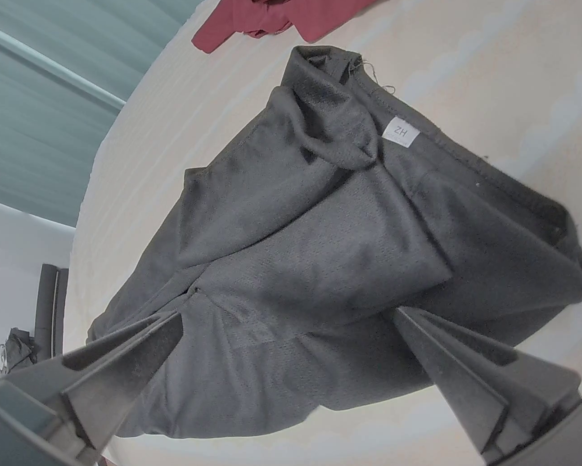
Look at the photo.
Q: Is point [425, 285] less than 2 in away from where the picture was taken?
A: No
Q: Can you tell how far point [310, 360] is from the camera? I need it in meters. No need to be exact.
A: 0.12 m
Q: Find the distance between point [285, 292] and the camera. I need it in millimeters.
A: 131 mm
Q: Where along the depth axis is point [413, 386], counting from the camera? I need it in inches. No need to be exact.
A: 4 in
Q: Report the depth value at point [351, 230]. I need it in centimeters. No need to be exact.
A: 12 cm
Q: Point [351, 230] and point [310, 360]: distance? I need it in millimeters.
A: 71 mm
